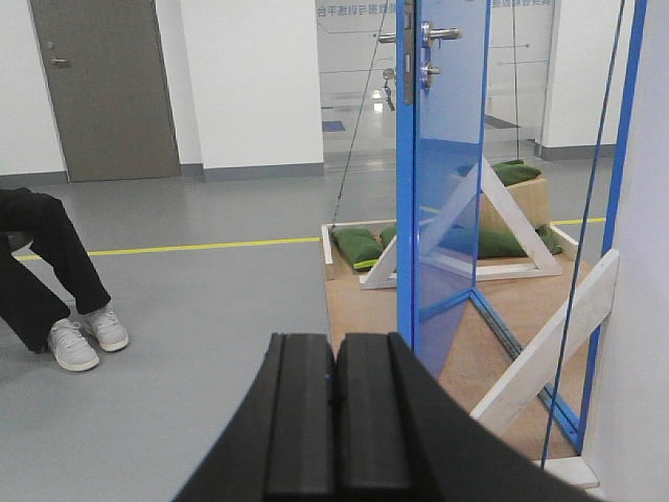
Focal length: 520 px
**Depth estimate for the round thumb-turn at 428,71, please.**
The camera is 114.2cm from the round thumb-turn at 428,71.

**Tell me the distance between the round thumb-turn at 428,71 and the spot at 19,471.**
Around 145.8cm, point to point.

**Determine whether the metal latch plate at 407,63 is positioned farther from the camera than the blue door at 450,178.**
No

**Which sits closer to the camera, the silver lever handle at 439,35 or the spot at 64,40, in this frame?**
Pretty sure it's the silver lever handle at 439,35.

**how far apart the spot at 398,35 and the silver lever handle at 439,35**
They're about 26.7cm apart.

